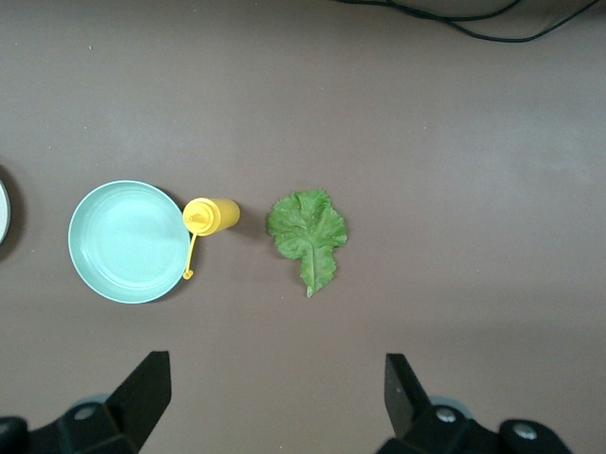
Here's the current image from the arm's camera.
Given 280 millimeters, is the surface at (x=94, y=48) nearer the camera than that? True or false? False.
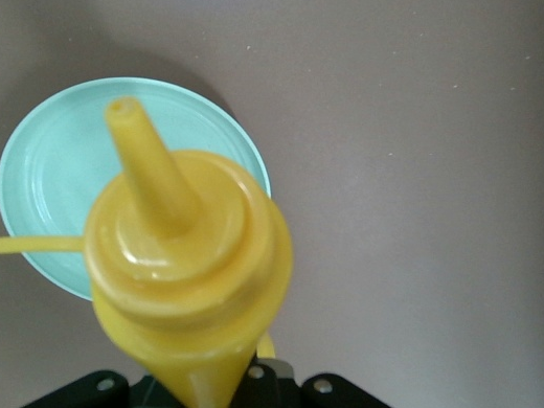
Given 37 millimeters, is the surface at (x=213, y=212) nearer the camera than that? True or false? False.
